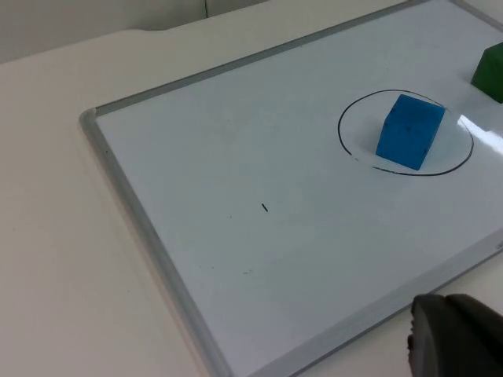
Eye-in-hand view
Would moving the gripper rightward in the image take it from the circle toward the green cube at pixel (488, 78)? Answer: Yes.
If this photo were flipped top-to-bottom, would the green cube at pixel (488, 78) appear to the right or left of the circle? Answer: Right.
